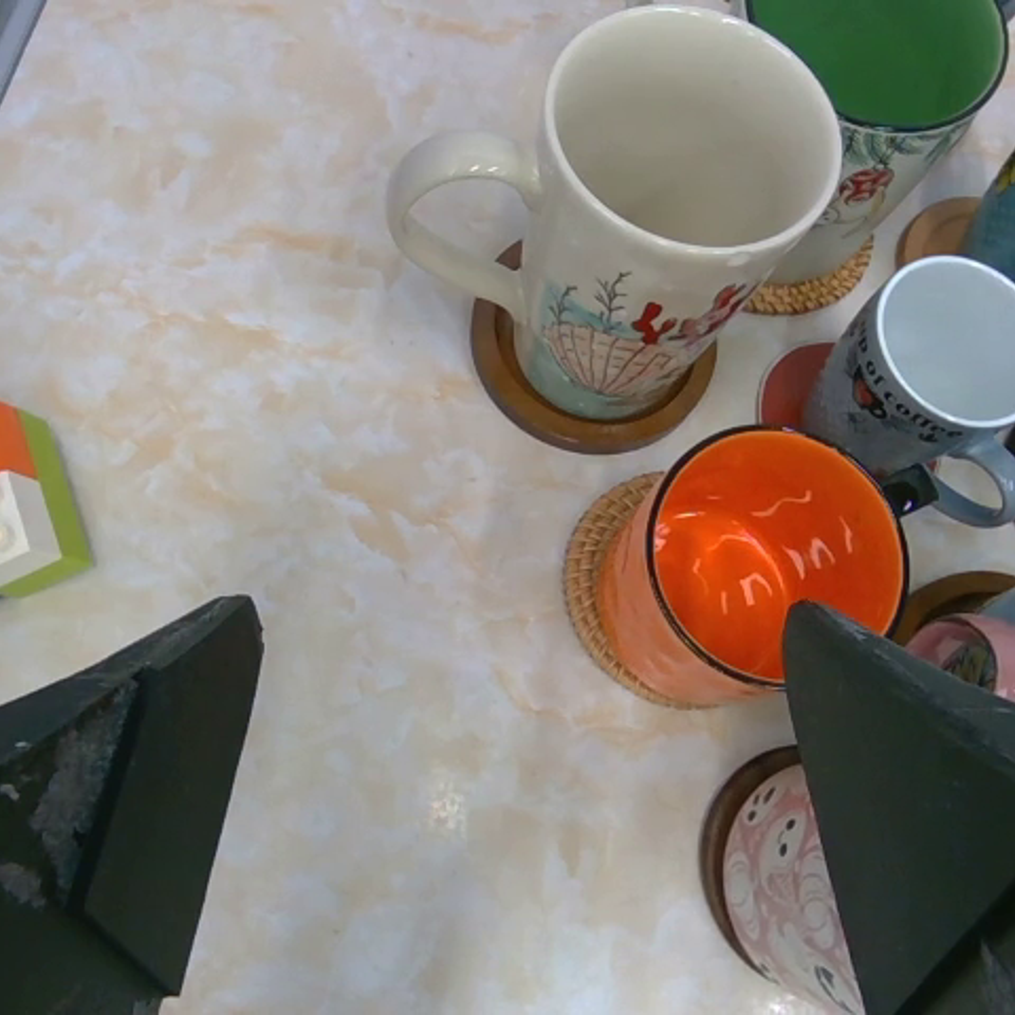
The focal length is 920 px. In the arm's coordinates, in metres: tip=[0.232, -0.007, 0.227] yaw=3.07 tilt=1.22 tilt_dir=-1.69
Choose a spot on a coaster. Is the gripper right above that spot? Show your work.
Coaster: pixel (722, 821)
Going straight down, the gripper lands at: (443, 746)
Offset right in the picture ≈ 0.107 m
Offset up in the picture ≈ -0.027 m
Picture right, in the arm's axes = (cos(yaw), sin(yaw)) = (cos(3.07), sin(3.07)) = (-0.997, 0.072)
Picture up, in the arm's axes = (-sin(yaw), cos(yaw)) = (-0.072, -0.997)
Move = offset right × picture right + offset up × picture up = 0.107 × (-0.997, 0.072) + (-0.027) × (-0.072, -0.997) = (-0.105, 0.035) m
Target = tip + move = (0.232, -0.007) + (-0.105, 0.035) = (0.127, 0.028) m
Length of the move = √((-0.105)² + 0.035²) = 0.111 m
Lined up (within 0.02 m)? 0.111 ≥ 0.02, so no
